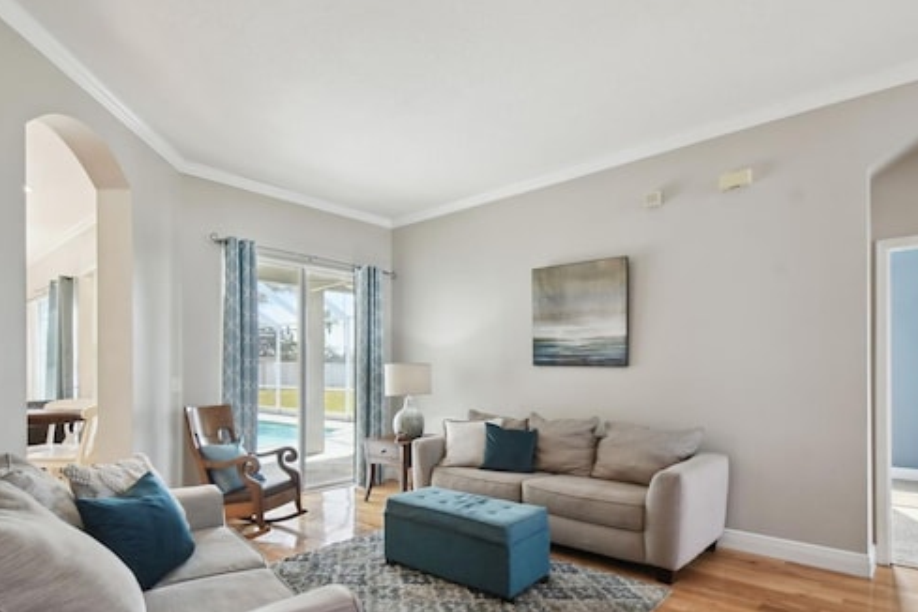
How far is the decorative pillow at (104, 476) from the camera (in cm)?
205.3
